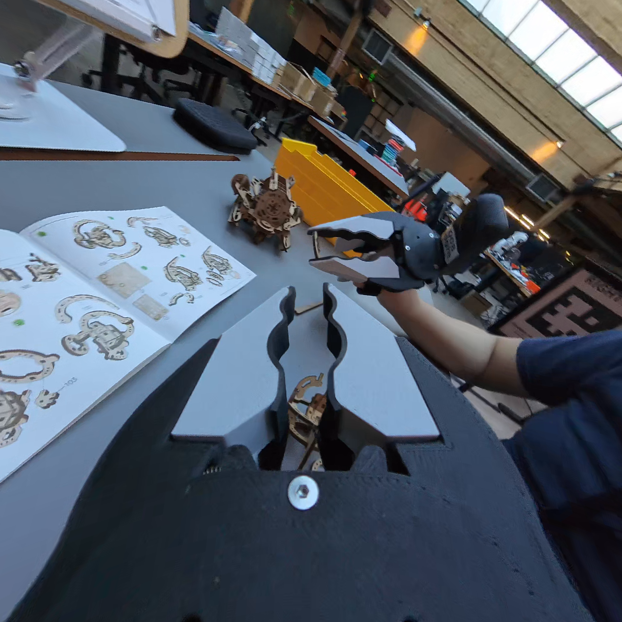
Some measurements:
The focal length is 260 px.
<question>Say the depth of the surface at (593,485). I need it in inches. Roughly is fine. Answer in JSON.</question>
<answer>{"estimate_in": 10}</answer>
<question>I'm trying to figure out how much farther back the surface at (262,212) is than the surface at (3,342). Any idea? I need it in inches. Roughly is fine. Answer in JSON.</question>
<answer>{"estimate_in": 9}</answer>
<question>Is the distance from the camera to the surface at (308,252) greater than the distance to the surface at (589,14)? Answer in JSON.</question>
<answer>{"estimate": false}</answer>
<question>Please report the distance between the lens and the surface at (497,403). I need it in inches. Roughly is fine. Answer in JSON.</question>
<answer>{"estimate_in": 90}</answer>
